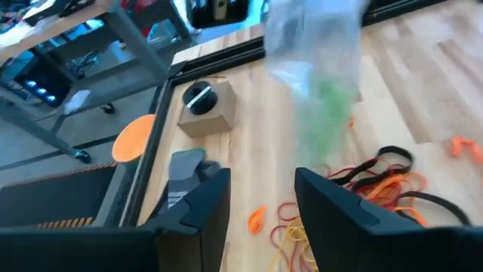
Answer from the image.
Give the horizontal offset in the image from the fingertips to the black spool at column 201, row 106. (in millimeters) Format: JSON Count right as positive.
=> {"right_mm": -96}
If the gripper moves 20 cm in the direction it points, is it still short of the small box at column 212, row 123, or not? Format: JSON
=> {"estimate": true}
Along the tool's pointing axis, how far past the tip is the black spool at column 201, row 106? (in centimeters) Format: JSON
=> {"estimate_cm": 39.3}
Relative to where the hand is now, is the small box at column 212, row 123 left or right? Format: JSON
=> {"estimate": "left"}
